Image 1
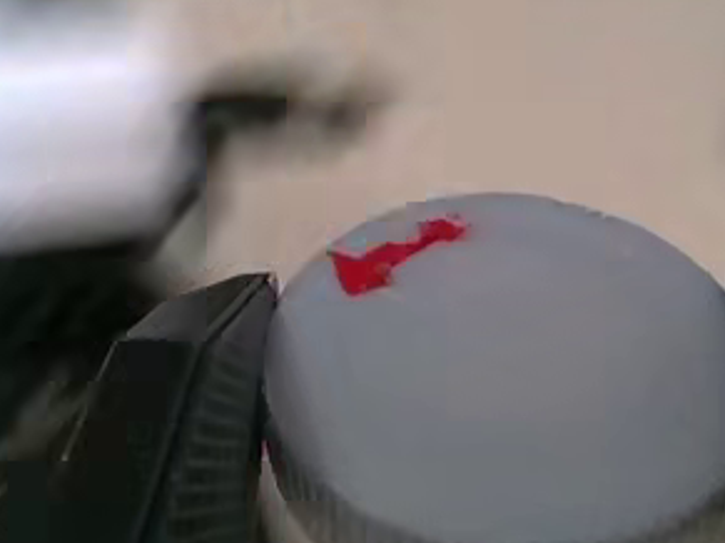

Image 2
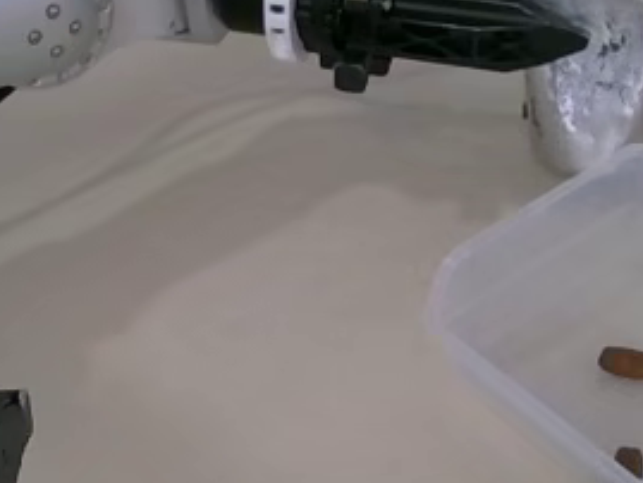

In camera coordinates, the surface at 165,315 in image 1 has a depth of 9 centimetres.
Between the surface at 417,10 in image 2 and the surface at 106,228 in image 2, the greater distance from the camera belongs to the surface at 106,228 in image 2.
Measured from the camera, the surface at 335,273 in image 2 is 40 centimetres away.
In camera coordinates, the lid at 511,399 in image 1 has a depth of 9 centimetres.
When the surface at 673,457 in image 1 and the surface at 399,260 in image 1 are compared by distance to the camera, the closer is the surface at 673,457 in image 1.
